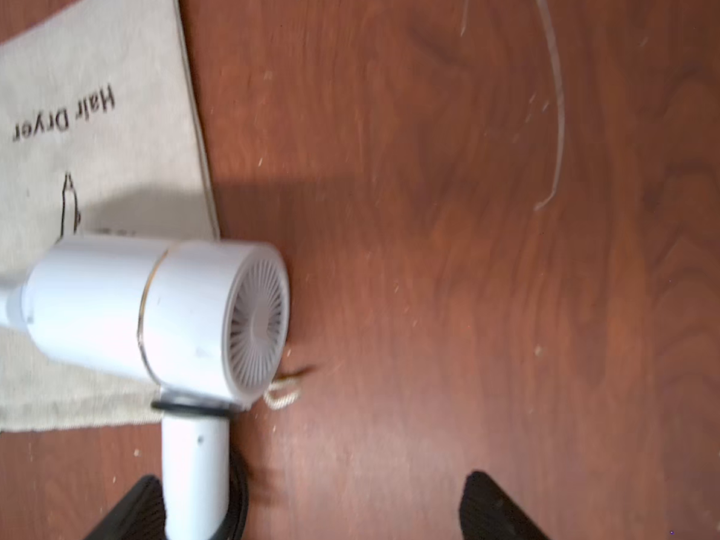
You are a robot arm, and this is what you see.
Query: Give the fingertip-relative position of the beige cloth bag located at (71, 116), gripper frame. Measure in meters.
Result: 0.159 m left / 0.053 m up / 0.207 m forward.
